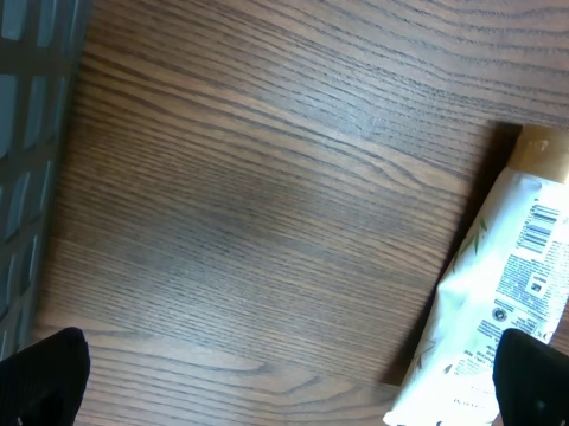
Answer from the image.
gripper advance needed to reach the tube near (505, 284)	123 mm
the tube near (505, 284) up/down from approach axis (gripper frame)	Down 71 mm
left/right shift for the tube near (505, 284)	Right 137 mm
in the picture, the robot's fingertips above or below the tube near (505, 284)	Below
